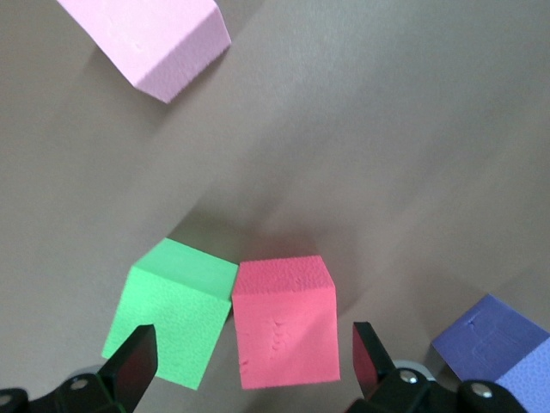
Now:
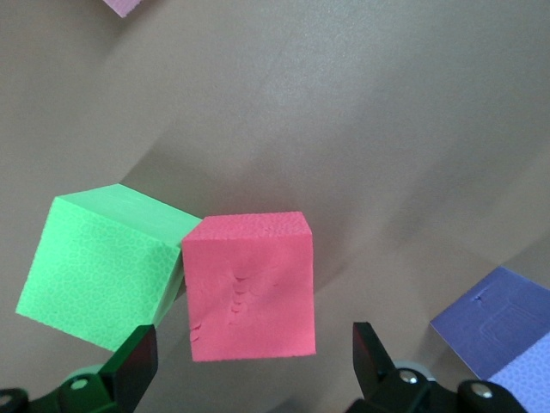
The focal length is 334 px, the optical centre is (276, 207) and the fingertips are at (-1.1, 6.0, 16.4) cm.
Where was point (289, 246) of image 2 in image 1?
[317, 297]
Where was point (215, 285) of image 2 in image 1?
[259, 329]
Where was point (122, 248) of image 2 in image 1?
[185, 304]
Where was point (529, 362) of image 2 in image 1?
[511, 380]
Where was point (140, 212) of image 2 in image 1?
[192, 268]
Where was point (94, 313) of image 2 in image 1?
[163, 355]
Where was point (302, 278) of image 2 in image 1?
[328, 321]
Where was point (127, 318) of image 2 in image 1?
[190, 358]
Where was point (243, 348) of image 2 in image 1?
[282, 378]
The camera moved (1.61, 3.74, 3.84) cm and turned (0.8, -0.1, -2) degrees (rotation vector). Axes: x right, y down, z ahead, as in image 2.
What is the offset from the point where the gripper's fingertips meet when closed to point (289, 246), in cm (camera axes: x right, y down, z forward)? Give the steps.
In image 1: (317, 297)
Lens distortion: small
Corrected for the turn = (317, 297) rotated by (-0.8, 0.1, 2) degrees = (314, 303)
Parallax in y = 303 - 246 = 57 px
Pixels from centre = 303 - 207 = 96 px
Depth = (focal length · move down - pixels from centre · move ahead) / parallax = (334 · 3.74 - 96 · 3.84) / 57 = (1249.16 - 368.64) / 57 = 880.52 / 57 = 15.4 cm
Right of the camera = (x - centre x) · depth / focal length = (289 - 276) · 15.4 / 334 = 0.6 cm
Down from the camera = (y - centre y) · depth / focal length = (246 - 207) · 15.4 / 334 = 1.8 cm
Offset = (right, down, depth) - fingertips = (0.6, 1.8, 15.4) - (-1.1, 6.0, 16.4) = (1.7, -4.2, -1.0) cm
Would the fingertips close on that exact spot? no
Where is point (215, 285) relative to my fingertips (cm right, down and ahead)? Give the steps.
In image 1: (259, 329)
Lens distortion: small
Corrected for the turn = (259, 329) rotated by (-0.8, 0.1, 2) degrees = (255, 334)
Parallax in y = 334 - 285 = 49 px
Pixels from centre = 334 - 207 = 127 px
Depth = (focal length · move down - pixels from centre · move ahead) / parallax = (334 · 3.74 - 127 · 3.84) / 49 = (1249.16 - 487.68) / 49 = 761.48 / 49 = 15.5 cm
Right of the camera = (x - centre x) · depth / focal length = (215 - 276) · 15.5 / 334 = -2.8 cm
Down from the camera = (y - centre y) · depth / focal length = (285 - 207) · 15.5 / 334 = 3.6 cm
Offset = (right, down, depth) - fingertips = (-2.8, 3.6, 15.5) - (-1.1, 6.0, 16.4) = (-1.7, -2.4, -0.9) cm
Would the fingertips close on that exact spot? no
